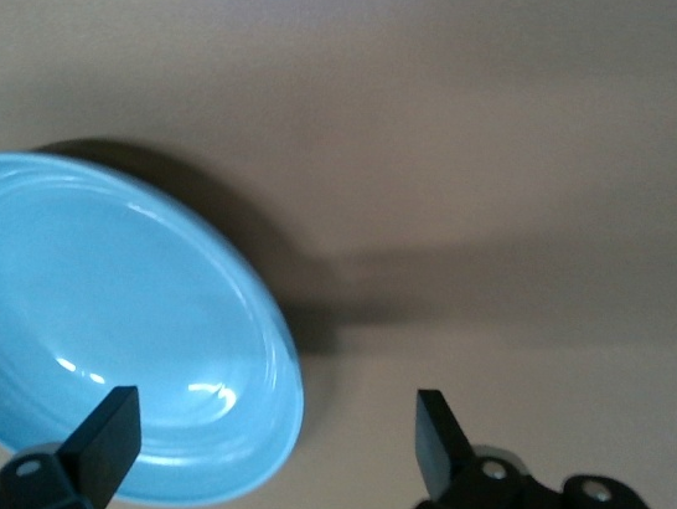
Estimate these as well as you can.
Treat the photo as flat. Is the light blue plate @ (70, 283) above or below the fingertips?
above
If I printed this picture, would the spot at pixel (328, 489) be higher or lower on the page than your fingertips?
lower
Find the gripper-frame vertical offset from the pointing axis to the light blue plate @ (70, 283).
up by 27mm
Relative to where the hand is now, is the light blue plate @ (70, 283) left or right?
left
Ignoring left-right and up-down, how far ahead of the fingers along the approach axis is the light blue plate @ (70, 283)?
61mm
